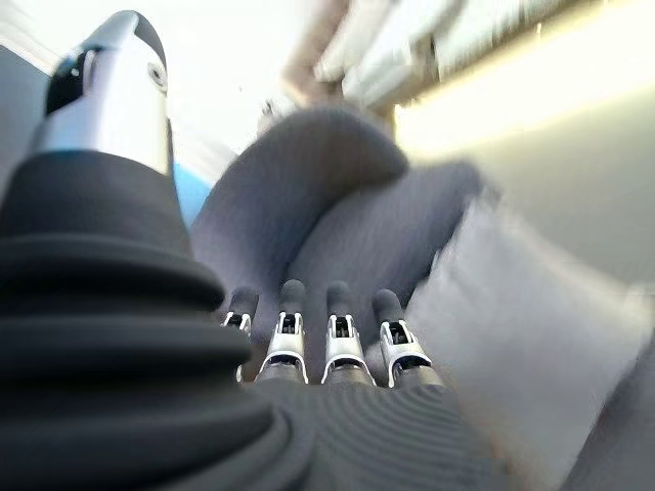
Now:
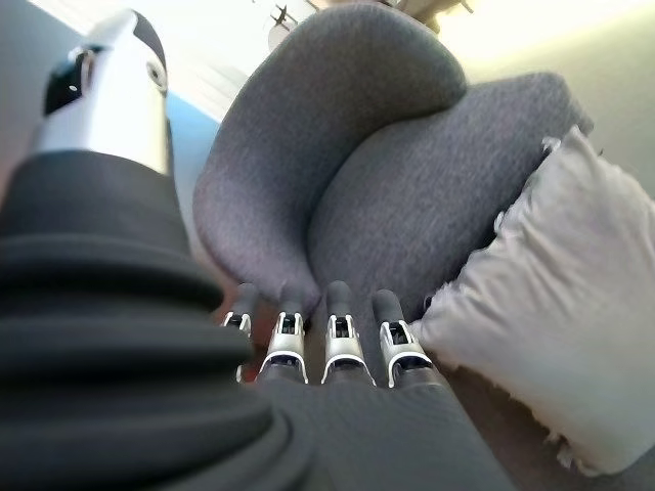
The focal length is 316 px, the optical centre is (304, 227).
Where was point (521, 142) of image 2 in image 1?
[447, 204]
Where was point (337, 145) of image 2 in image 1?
[312, 209]
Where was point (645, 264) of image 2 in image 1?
[536, 290]
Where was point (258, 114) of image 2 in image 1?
[246, 180]
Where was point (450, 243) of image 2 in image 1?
[399, 279]
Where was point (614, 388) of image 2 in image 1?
[531, 395]
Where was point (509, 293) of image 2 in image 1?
[442, 314]
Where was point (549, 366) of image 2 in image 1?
[478, 376]
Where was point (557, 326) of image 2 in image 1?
[479, 340]
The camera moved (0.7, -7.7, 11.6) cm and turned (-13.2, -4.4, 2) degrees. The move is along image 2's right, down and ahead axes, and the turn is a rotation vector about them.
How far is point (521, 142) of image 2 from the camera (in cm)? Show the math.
In image 1: (447, 204)
Lens distortion: small
With the camera's turn undone = (447, 204) rotated by (13.2, 4.4, -2) degrees = (483, 120)
Disparity in x = 483 − 521 = -38 px
Pixels from centre = 483 − 304 = 179 px
Depth = (focal length × move right − pixels from centre × move ahead) / disparity = (316 × 0.7 − 179 × 11.6) / (-38) = (221.2 − 2076.4) / (-38) = -1855.2 / (-38) = 48.8 cm
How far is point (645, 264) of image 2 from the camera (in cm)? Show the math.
In image 1: (536, 290)
Lens distortion: too large to triangulate
Estimated depth ≈ 39.7 cm
